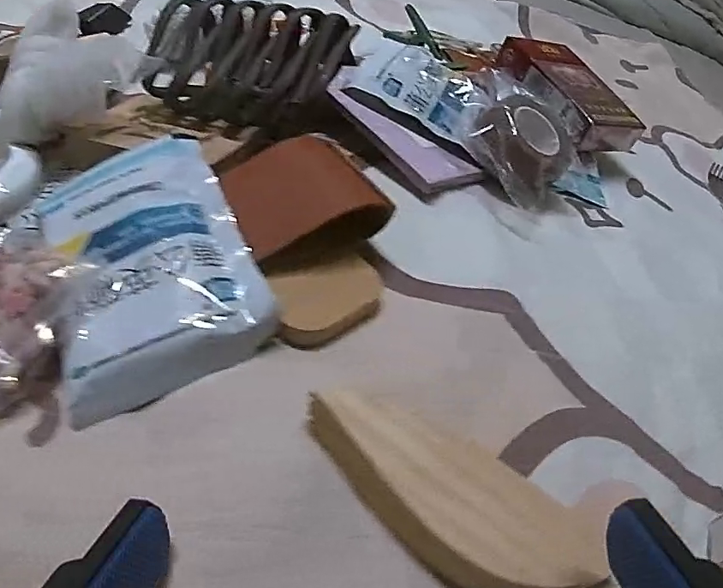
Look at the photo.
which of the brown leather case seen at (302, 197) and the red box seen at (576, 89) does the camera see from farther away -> red box
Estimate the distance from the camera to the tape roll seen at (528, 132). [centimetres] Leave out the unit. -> 23.4
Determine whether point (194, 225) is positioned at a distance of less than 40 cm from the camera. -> yep
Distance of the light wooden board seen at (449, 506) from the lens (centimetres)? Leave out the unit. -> 11.8
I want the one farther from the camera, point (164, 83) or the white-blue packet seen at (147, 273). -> point (164, 83)
